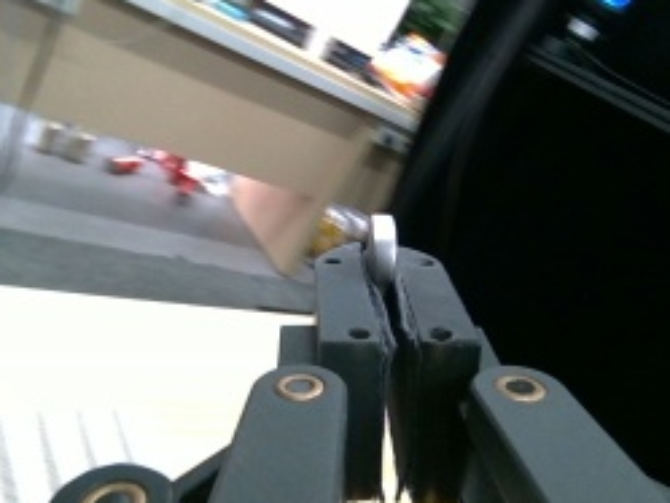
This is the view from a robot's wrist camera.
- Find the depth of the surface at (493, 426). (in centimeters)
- Close to 6.6 centimeters.
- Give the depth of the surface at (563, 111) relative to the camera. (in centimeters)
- The depth is 140.5 centimeters.
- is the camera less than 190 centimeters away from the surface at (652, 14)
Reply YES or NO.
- YES
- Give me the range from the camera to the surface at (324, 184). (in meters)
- Maybe 2.067 meters.
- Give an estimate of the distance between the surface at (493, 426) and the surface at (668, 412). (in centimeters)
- Somewhere around 135.2 centimeters.
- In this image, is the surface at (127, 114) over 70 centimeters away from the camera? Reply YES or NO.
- YES
